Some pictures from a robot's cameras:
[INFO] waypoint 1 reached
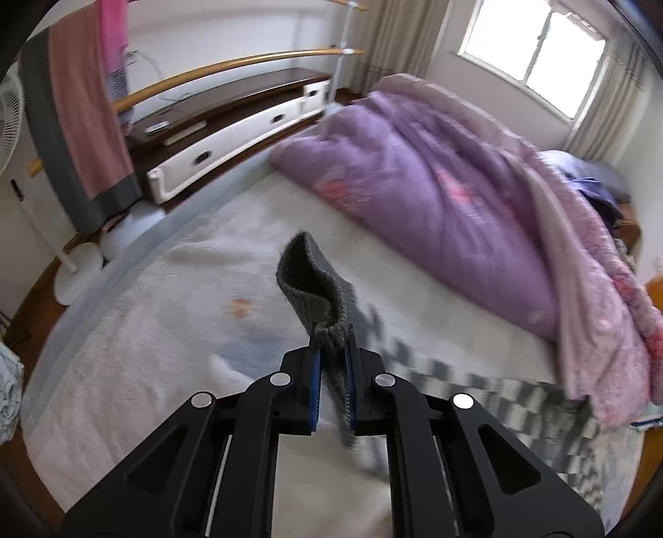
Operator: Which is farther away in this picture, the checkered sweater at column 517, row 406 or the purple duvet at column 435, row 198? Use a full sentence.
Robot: Comparing how far the checkered sweater at column 517, row 406 and the purple duvet at column 435, row 198 are from the camera, the farther is the purple duvet.
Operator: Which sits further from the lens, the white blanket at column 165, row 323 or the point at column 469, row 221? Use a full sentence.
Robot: Measured from the camera, the farther of the point at column 469, row 221 and the white blanket at column 165, row 323 is the point at column 469, row 221.
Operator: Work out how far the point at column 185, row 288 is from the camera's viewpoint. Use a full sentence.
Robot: From the viewpoint of this photo, the point at column 185, row 288 is 35.4 cm away.
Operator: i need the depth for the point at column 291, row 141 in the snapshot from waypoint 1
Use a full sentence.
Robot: The point at column 291, row 141 in the snapshot from waypoint 1 sits 55.6 cm from the camera.
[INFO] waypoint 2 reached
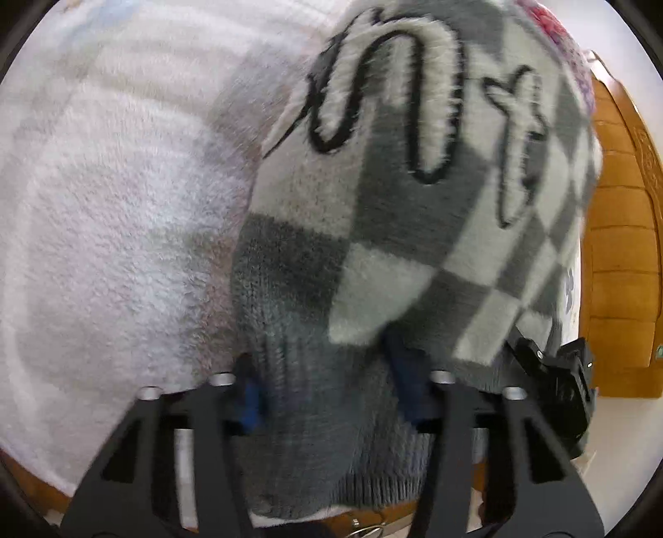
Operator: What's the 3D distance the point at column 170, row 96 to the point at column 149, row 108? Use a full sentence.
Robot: The point at column 170, row 96 and the point at column 149, row 108 are 1.1 cm apart.
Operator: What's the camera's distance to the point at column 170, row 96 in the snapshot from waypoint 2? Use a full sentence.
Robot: The camera is separated from the point at column 170, row 96 in the snapshot from waypoint 2 by 7.7 cm.
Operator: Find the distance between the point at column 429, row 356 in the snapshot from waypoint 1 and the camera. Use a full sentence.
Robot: From the lens, the point at column 429, row 356 in the snapshot from waypoint 1 is about 37.4 cm away.
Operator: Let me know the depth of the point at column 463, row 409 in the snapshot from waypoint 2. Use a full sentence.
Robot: From where the picture was taken, the point at column 463, row 409 in the snapshot from waypoint 2 is about 5.3 cm away.
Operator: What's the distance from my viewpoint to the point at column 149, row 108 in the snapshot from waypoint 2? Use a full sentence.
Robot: From where the picture was taken, the point at column 149, row 108 in the snapshot from waypoint 2 is about 7.3 cm away.
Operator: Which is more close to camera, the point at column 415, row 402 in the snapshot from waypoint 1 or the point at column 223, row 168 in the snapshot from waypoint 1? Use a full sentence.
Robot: Of the point at column 415, row 402 in the snapshot from waypoint 1 and the point at column 223, row 168 in the snapshot from waypoint 1, the lower depth value goes to the point at column 415, row 402 in the snapshot from waypoint 1.
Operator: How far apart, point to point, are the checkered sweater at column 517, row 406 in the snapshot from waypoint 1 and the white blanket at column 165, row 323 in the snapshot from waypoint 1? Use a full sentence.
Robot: A string stretched from the checkered sweater at column 517, row 406 in the snapshot from waypoint 1 to the white blanket at column 165, row 323 in the snapshot from waypoint 1 would measure 61.9 cm.
